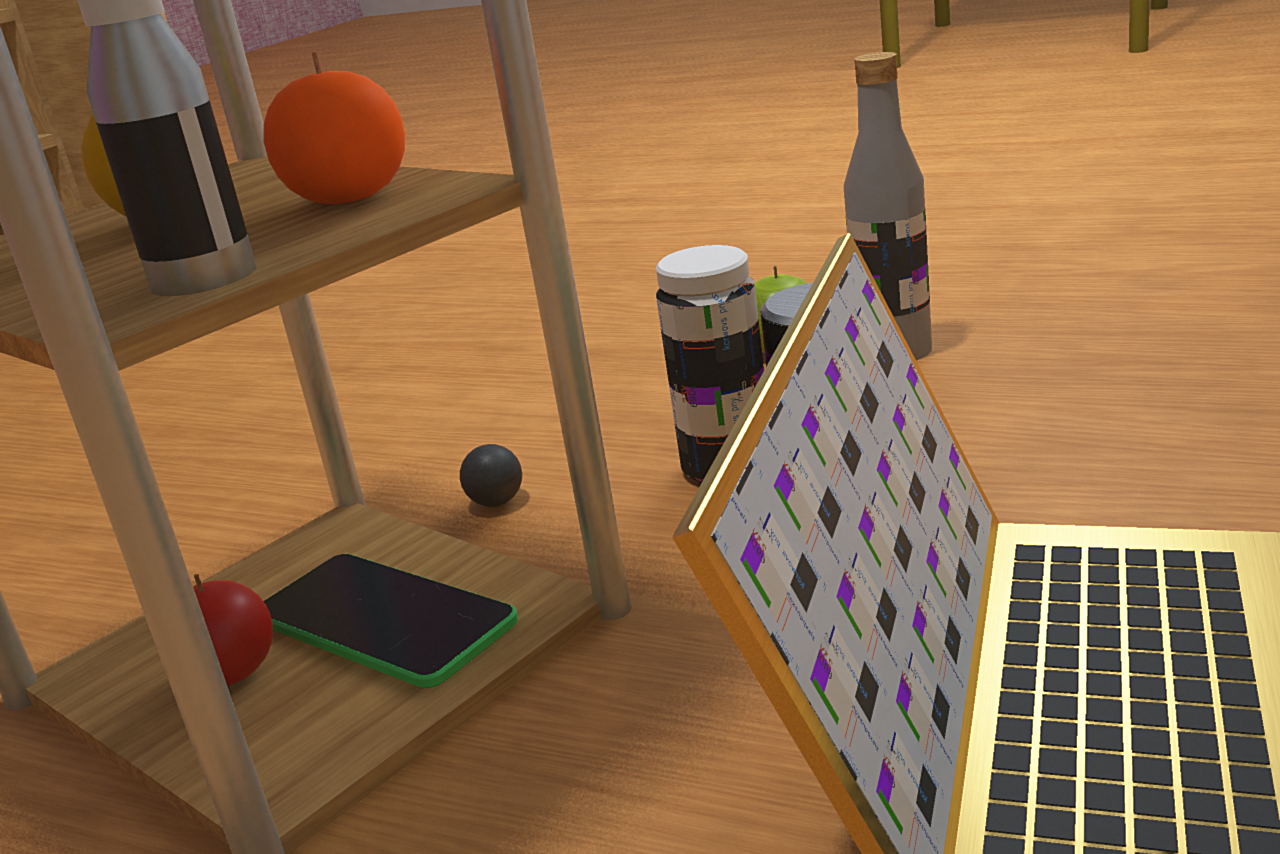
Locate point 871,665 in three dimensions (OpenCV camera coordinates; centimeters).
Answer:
(9.2, 9.5, 50.2)

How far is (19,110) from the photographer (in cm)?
42.6

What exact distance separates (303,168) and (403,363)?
0.56 m

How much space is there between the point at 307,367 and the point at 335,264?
0.30 metres

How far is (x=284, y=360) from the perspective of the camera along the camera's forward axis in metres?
1.20

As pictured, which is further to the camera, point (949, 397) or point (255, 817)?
point (949, 397)

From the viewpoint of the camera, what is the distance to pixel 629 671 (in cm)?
67.2

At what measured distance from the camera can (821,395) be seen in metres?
0.56

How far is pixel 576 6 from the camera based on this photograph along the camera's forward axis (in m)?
3.57

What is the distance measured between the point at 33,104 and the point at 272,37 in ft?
7.83

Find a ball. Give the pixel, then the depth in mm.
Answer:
(490, 475), 841 mm

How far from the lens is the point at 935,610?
0.59 m

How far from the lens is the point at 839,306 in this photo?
62.3 centimetres

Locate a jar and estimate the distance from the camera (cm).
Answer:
(708, 347), 79.7 cm

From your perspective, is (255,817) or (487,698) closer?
(255,817)

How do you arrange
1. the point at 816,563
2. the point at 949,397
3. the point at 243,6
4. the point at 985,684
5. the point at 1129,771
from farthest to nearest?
the point at 243,6 > the point at 949,397 > the point at 985,684 > the point at 1129,771 > the point at 816,563

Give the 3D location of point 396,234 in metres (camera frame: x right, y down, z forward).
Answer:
(-0.109, -0.086, 0.565)

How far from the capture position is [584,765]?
1.995 ft

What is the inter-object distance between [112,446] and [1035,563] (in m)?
0.47
